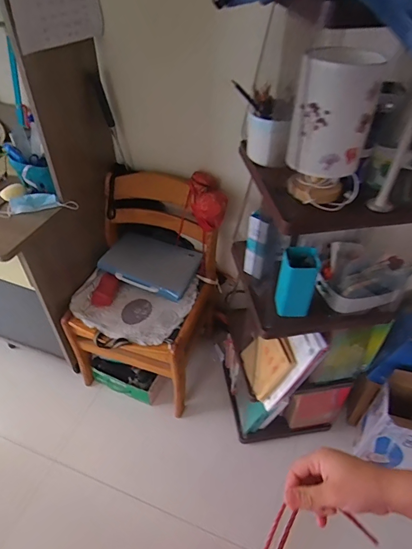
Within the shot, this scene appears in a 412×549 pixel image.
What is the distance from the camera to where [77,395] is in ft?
5.032

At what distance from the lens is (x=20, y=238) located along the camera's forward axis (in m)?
1.058

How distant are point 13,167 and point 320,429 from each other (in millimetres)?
1389

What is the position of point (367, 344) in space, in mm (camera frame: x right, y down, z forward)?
(503, 217, 1165)

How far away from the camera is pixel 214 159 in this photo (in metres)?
1.180

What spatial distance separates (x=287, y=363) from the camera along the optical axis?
1.030 m

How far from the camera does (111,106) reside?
4.126ft

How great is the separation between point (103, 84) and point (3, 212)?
514mm

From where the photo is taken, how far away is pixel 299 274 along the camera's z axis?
0.855 m

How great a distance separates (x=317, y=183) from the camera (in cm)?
72.6

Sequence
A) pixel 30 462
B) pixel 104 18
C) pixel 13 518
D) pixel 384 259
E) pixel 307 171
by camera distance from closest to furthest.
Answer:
pixel 307 171, pixel 384 259, pixel 104 18, pixel 13 518, pixel 30 462

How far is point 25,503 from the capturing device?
1.200 meters

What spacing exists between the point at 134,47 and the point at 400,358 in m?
1.230

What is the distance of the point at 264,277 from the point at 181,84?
0.587 meters

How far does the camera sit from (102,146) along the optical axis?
1.237m

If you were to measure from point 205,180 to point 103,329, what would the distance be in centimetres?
60.2

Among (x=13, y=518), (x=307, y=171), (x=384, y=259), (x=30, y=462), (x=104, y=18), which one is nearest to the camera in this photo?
(x=307, y=171)

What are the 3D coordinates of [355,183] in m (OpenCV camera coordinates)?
(0.286, -0.174, 0.715)

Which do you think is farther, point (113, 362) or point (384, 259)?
point (113, 362)

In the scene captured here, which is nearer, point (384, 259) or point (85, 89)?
point (384, 259)

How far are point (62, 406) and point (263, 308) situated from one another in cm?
96.8

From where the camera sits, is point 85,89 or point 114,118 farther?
point 114,118

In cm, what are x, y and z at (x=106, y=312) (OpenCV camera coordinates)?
(-35.0, 13.2, 131.3)
